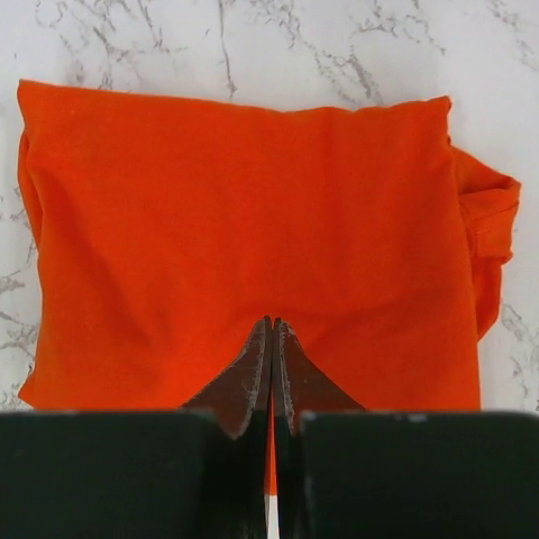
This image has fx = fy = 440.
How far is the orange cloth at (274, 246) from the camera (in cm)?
22.0
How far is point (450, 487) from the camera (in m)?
0.030
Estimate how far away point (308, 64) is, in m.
0.254
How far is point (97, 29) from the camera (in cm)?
24.7
